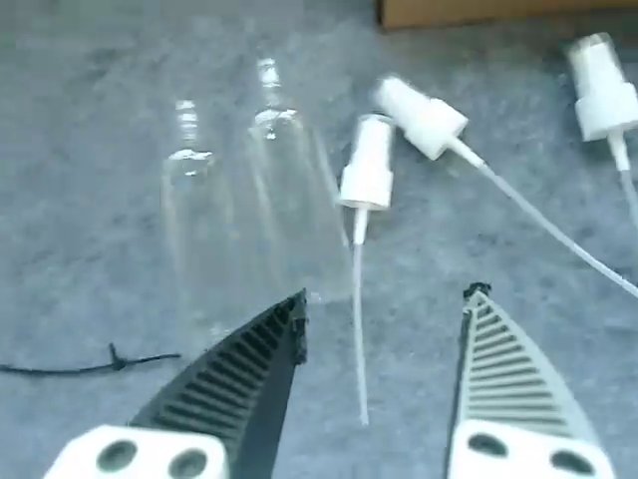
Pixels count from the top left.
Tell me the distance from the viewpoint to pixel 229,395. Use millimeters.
It's about 93 millimeters away.
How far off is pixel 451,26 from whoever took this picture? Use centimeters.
Depth: 21.4 centimeters.
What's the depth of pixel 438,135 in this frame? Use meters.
Close to 0.196 meters.
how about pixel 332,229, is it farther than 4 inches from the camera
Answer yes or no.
yes
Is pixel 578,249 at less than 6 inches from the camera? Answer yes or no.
no
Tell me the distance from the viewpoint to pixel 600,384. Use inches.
Maybe 7.6 inches.
